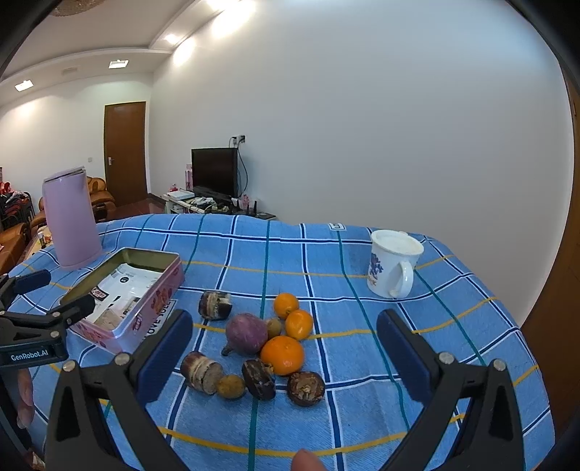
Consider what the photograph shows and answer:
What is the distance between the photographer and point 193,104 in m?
2.160

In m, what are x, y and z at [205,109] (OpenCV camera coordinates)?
(-0.874, -1.553, 2.032)

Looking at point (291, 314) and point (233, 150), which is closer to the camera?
point (291, 314)

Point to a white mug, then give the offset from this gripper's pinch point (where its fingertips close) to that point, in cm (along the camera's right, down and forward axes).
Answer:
[393, 263], offset (17.5, -1.2, 19.5)

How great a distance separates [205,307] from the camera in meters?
0.280

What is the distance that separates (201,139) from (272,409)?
265.1cm

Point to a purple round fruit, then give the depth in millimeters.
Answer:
(247,332), 226 millimeters

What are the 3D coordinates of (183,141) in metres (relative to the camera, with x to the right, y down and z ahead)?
(-1.337, -1.415, 2.502)

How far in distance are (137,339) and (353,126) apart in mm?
1426

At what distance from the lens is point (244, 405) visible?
180mm

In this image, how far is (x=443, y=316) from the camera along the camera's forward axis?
28.3cm

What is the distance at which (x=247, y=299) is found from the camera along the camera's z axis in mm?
341

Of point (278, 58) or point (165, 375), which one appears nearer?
point (165, 375)

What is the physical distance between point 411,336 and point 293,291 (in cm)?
29.4

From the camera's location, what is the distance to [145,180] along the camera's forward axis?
377.9cm

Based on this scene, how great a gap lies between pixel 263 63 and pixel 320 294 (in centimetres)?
194.3

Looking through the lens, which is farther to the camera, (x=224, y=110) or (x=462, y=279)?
(x=224, y=110)

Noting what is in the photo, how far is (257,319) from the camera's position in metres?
0.247

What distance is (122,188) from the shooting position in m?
3.417
